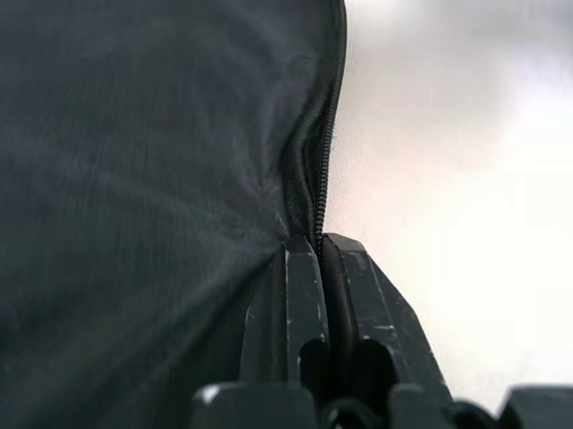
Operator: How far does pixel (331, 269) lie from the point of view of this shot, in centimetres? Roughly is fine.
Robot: Approximately 7 cm.
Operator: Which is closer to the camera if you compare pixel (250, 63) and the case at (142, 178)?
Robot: The case at (142, 178).
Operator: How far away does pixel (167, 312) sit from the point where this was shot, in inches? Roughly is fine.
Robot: Approximately 3 in.
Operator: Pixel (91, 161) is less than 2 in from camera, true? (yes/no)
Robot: No.
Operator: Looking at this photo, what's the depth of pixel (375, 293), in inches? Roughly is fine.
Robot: Approximately 3 in.
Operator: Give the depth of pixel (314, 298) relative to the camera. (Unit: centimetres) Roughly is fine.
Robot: Approximately 6 cm.
